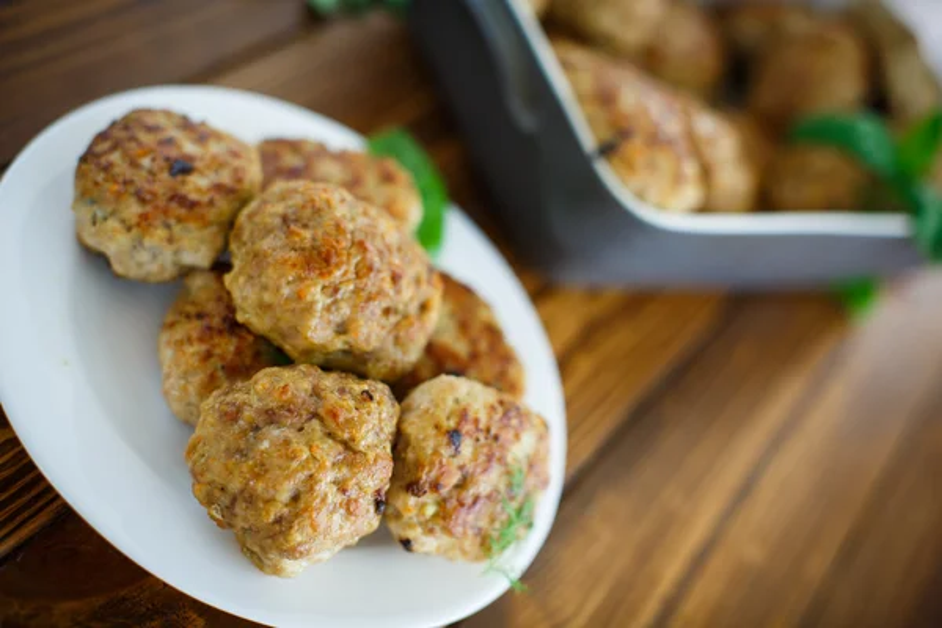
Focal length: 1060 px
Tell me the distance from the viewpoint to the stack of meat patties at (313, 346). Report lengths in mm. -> Looks like 285 millimeters.
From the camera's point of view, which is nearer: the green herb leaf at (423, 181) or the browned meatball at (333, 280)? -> Going with the browned meatball.
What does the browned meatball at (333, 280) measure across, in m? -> My estimate is 0.061 meters.
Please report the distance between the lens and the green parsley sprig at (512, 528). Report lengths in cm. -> 29.7 centimeters.
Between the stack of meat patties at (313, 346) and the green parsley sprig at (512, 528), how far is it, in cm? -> Around 7.5 centimeters.
